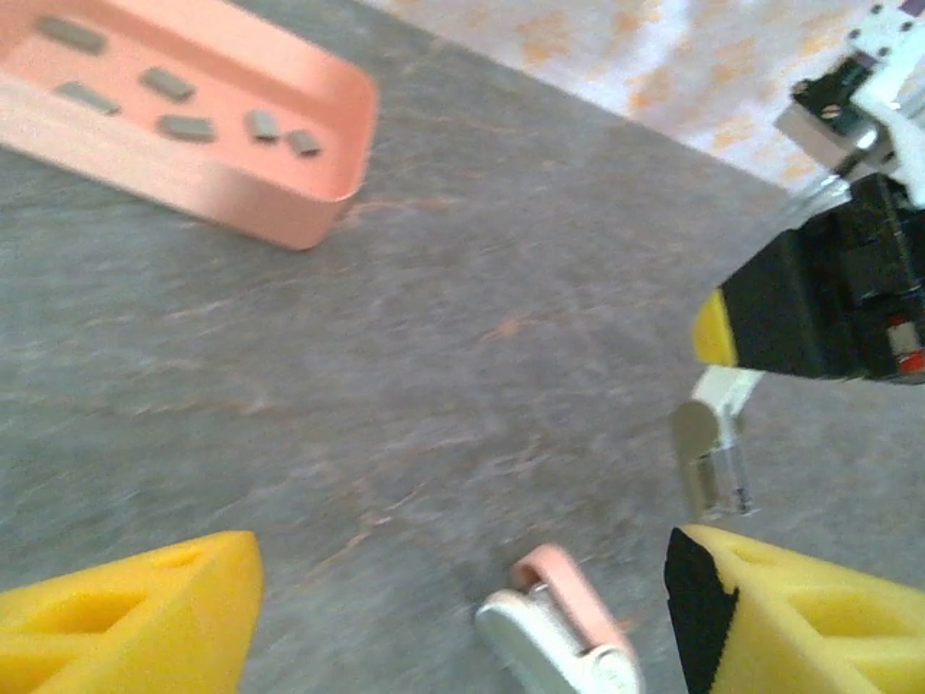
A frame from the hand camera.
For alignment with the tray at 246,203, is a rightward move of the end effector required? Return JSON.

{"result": false}

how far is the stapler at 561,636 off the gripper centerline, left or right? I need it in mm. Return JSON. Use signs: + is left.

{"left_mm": -38}

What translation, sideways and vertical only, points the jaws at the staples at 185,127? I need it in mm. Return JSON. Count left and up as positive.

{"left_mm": 149, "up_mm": 47}

